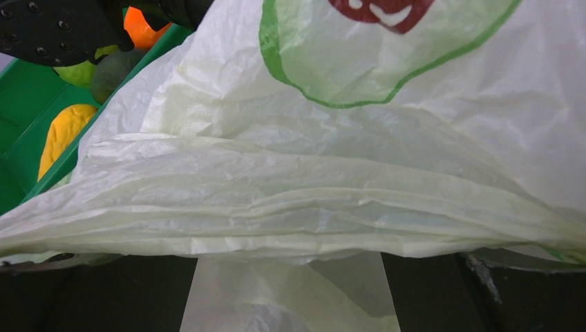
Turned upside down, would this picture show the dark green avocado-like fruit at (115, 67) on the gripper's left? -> No.
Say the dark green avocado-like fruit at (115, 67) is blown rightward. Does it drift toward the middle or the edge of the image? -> The middle.
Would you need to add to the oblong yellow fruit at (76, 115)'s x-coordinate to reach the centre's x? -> Yes.
